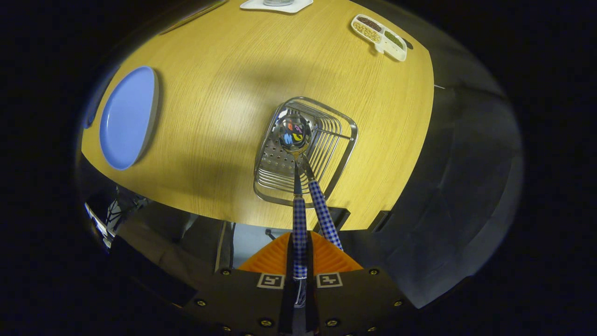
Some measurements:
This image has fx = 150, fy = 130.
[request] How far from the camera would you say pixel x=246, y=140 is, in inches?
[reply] Somewhere near 8.1 inches.
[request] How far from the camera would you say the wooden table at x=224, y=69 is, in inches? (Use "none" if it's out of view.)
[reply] The depth is 5.7 inches.
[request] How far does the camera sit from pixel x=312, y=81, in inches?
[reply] About 7.5 inches.
